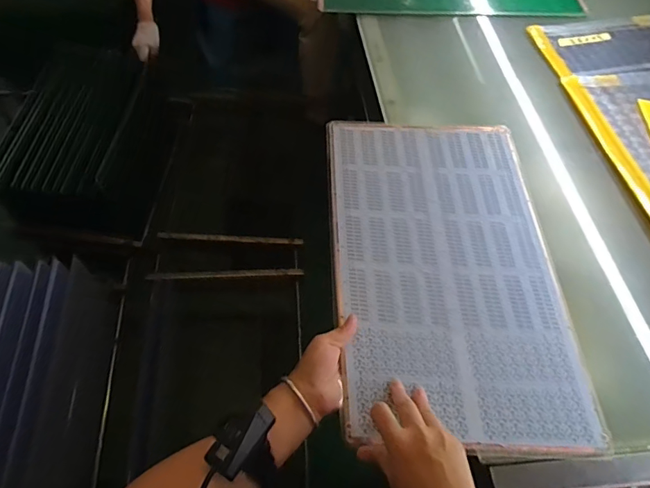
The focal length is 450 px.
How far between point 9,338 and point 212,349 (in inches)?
16.63

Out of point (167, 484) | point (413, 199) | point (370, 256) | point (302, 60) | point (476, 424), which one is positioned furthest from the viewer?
point (302, 60)

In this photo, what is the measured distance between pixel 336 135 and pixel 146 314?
64.3 centimetres

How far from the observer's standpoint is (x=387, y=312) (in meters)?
0.59

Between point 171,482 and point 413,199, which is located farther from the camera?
point 413,199

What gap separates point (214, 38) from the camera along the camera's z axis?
1.61m

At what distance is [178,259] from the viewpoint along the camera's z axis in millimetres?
1169

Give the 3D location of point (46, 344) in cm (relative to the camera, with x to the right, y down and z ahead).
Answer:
(-54.2, 19.6, 82.9)

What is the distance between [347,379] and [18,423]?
2.015ft

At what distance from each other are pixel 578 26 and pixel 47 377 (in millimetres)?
1241

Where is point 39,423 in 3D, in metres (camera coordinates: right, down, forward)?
(-0.511, 0.321, 0.764)

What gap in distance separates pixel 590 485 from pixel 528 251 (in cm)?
29.1

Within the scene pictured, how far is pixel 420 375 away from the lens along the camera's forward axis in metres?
0.56

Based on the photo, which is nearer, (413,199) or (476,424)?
(476,424)

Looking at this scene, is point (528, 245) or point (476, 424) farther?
point (528, 245)

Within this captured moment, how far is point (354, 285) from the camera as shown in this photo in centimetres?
60.1

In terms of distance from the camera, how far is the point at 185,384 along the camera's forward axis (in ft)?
3.28

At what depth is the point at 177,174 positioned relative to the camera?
1313 mm

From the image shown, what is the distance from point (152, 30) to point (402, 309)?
108.1 centimetres

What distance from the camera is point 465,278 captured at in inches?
25.07

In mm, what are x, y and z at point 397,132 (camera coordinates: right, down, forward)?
(119, -188, 770)

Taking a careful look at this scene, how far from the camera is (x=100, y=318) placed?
103.1cm

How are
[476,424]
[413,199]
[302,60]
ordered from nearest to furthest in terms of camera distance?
[476,424], [413,199], [302,60]
